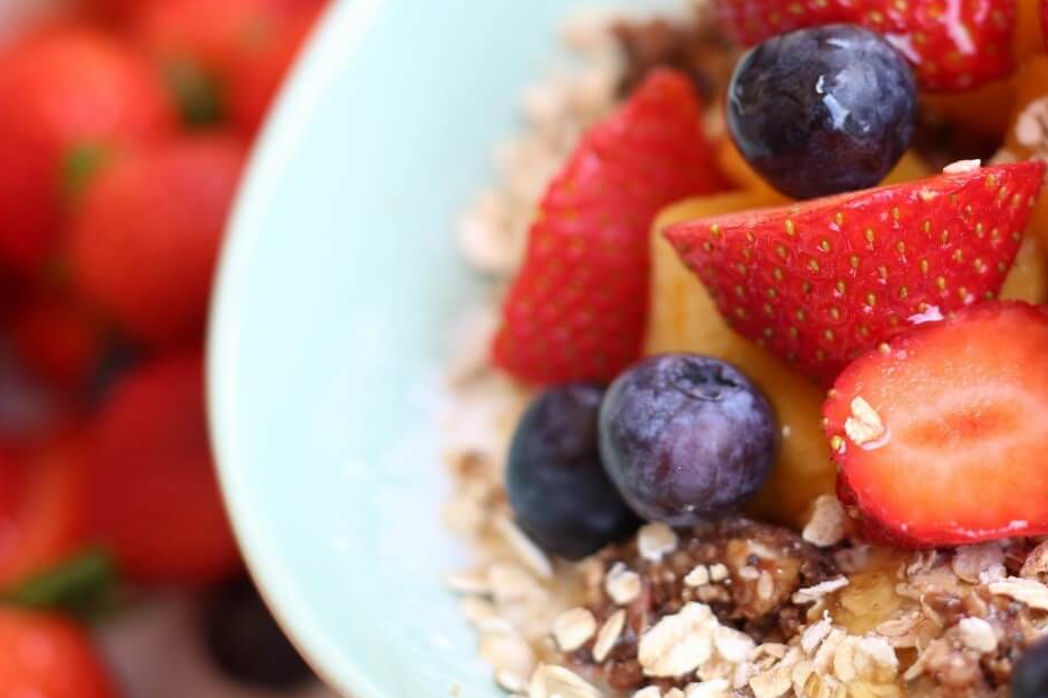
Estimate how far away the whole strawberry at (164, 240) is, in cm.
39.0
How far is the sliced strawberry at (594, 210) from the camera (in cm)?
33.1
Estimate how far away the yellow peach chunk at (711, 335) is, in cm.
31.9
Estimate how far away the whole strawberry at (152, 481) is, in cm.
38.2
